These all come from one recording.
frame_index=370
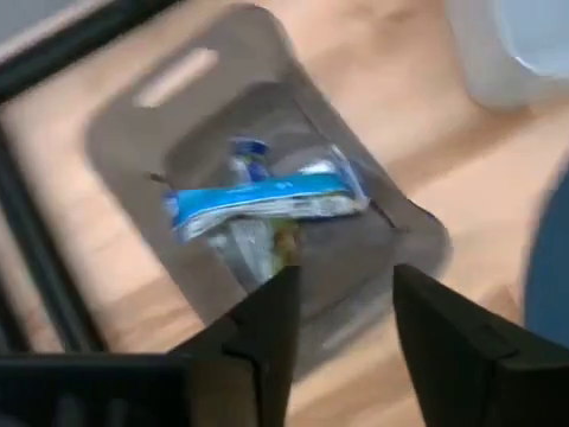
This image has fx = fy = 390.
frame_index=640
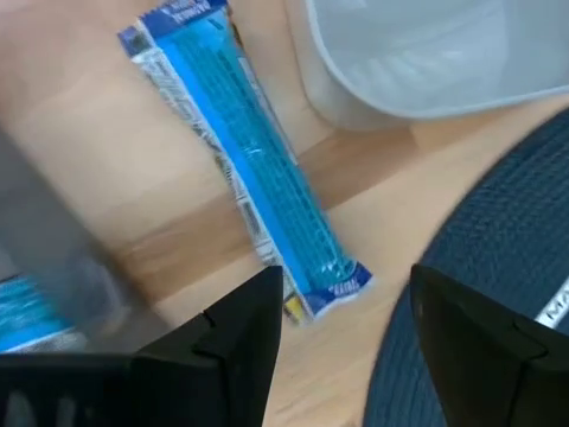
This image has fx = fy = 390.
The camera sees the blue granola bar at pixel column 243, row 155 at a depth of 149mm.
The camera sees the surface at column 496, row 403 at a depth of 63mm.
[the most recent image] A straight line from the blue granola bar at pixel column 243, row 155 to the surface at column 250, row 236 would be 39mm long.
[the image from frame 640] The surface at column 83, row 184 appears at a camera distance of 168mm.
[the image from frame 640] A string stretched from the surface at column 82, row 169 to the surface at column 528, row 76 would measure 198mm.
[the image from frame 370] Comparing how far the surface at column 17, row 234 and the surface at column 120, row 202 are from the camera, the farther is the surface at column 17, row 234.
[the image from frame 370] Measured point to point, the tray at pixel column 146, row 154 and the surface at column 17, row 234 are 128mm apart.
